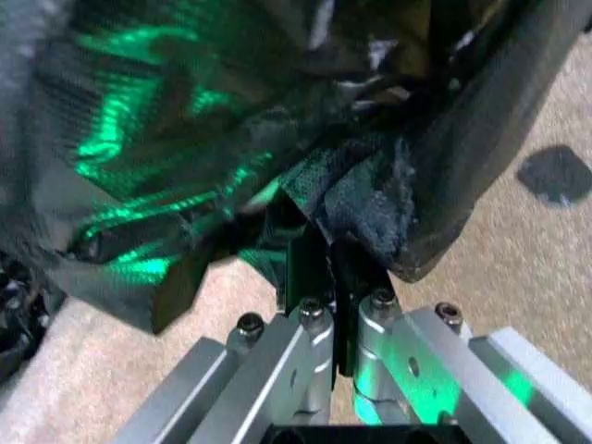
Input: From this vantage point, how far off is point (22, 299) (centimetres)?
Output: Looks like 57.4 cm.
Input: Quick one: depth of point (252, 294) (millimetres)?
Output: It's 436 mm away.
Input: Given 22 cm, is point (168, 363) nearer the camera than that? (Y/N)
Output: N
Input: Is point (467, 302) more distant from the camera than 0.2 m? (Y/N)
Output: Y
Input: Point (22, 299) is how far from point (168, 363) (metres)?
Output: About 0.371 m, straight-line.
